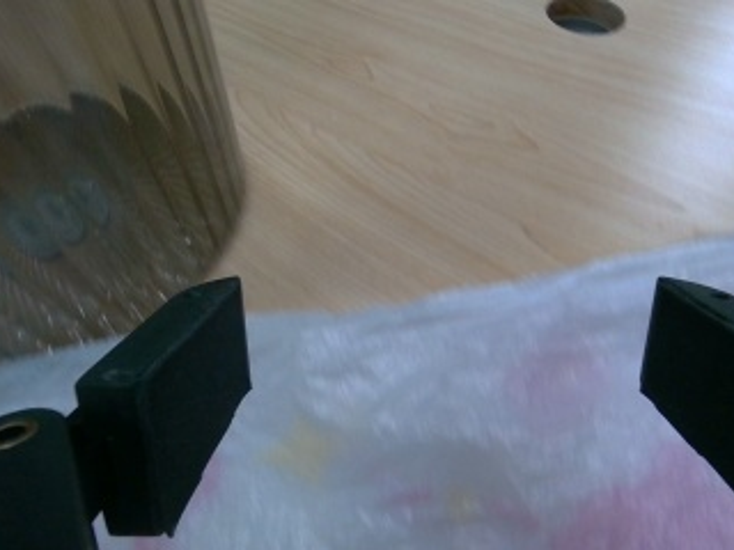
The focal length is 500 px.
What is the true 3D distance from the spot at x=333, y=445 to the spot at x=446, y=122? About 6.7 in
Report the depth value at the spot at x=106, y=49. About 5.4 in
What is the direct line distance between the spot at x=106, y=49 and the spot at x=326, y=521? About 5.9 in
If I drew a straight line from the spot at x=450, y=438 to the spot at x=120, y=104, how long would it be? About 5.7 in
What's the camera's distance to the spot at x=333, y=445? About 6.6 in
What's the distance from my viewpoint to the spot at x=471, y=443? About 6.5 in
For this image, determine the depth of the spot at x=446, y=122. About 10.0 in
